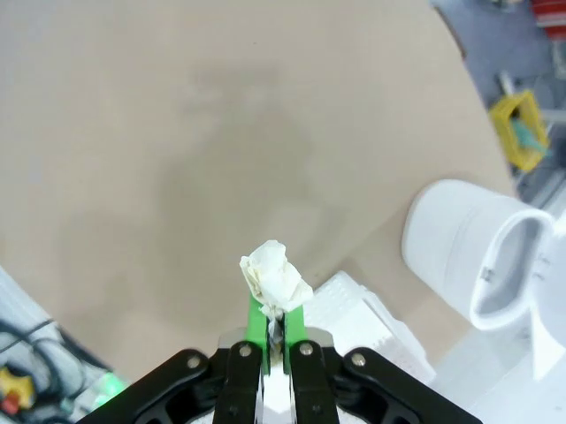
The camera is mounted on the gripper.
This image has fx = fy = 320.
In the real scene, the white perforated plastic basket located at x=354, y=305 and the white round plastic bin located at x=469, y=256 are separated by sixteen centimetres, point to point.
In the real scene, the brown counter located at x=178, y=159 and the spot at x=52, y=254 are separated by nineteen centimetres, point to point.
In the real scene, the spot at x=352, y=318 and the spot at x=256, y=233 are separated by seventeen centimetres, point to point.
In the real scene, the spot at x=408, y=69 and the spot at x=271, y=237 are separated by twenty-four centimetres, point to point.
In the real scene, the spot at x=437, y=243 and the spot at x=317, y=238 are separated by thirteen centimetres, point to point.
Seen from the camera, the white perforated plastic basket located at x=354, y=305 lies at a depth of thirty-eight centimetres.
